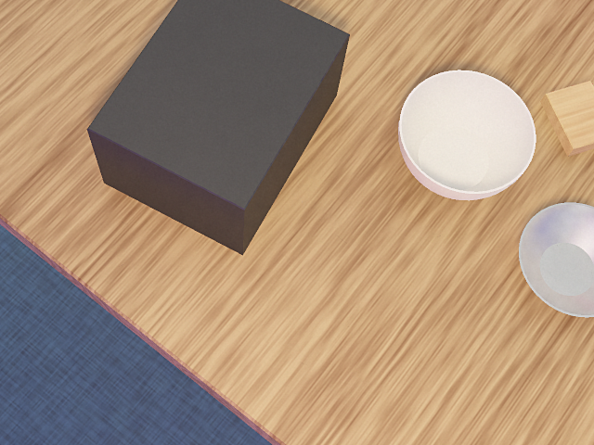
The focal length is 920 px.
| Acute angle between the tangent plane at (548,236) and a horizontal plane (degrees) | 42° |
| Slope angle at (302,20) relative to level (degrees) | 0° |
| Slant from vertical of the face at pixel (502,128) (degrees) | 31° |
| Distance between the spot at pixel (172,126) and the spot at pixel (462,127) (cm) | 23.3 centimetres |
